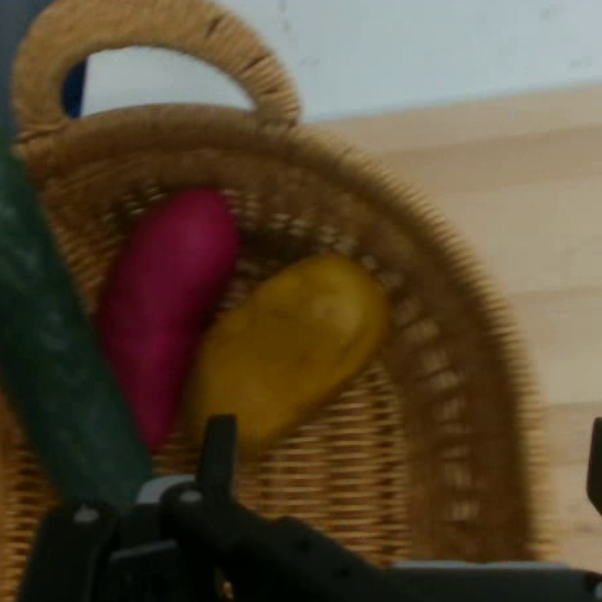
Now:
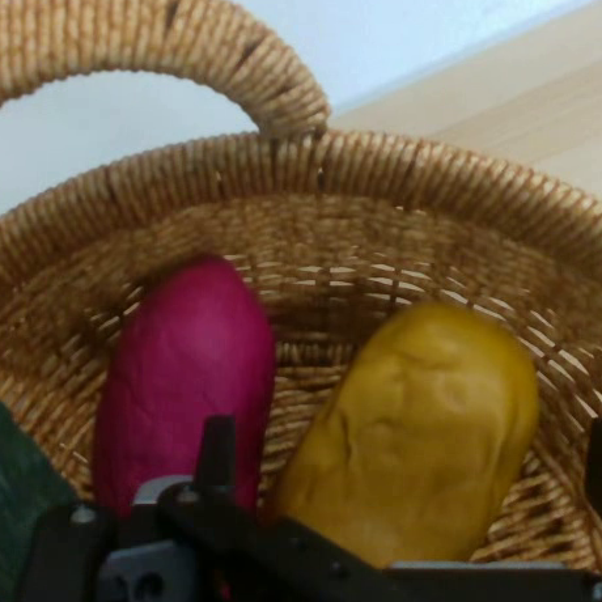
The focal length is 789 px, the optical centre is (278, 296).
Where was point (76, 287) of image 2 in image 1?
[120, 178]
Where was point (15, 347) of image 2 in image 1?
[71, 206]
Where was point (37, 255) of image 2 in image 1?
[99, 149]
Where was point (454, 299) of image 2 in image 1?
[364, 261]
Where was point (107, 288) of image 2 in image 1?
[140, 187]
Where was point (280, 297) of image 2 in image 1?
[254, 228]
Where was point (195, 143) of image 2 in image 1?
[213, 107]
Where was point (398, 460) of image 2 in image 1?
[278, 340]
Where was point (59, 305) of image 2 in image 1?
[106, 187]
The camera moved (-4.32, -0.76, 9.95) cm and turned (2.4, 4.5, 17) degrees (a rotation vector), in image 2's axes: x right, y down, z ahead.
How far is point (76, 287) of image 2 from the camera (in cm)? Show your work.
Same point in image 1: (120, 178)
Lens distortion: small
Corrected for the turn = (120, 178) rotated by (-2.4, -4.5, -17) degrees = (33, 270)
Shift in x = 33 - 76 = -43 px
Pixels from centre = 33 - 278 = -245 px
Depth = (focal length · move right - pixels from centre · move ahead) / shift = (789 · (-4.32) - (-245) · 9.95) / (-43) = (-3408.48 - (-2437.75)) / (-43) = -970.73 / (-43) = 22.6 cm
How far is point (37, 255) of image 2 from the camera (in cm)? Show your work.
Same point in image 1: (99, 149)
Lens distortion: small
Corrected for the turn = (99, 149) rotated by (-2.4, -4.5, -17) degrees = (3, 248)
Shift in x = 3 - 37 = -34 px
Pixels from centre = 3 - 278 = -275 px
Depth = (focal length · move right - pixels from centre · move ahead) / shift = (789 · (-4.32) - (-275) · 9.95) / (-34) = (-3408.48 - (-2736.25)) / (-34) = -672.23 / (-34) = 19.8 cm
